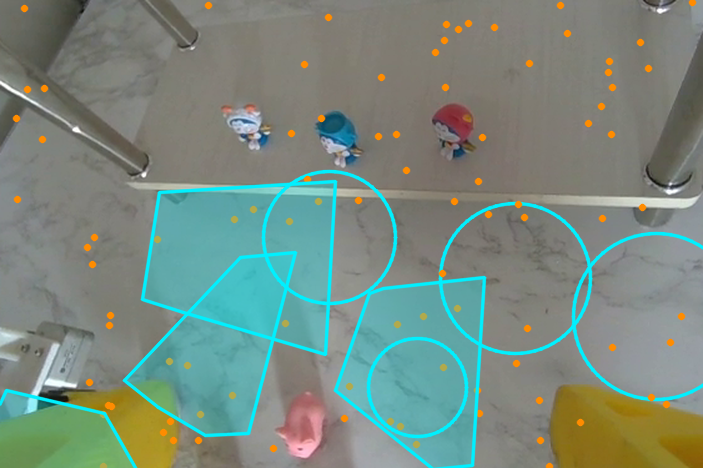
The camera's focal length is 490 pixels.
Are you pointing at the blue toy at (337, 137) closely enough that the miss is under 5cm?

yes

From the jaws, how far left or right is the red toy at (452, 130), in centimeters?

right: 6.2cm

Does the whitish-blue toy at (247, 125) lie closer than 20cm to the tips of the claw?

no

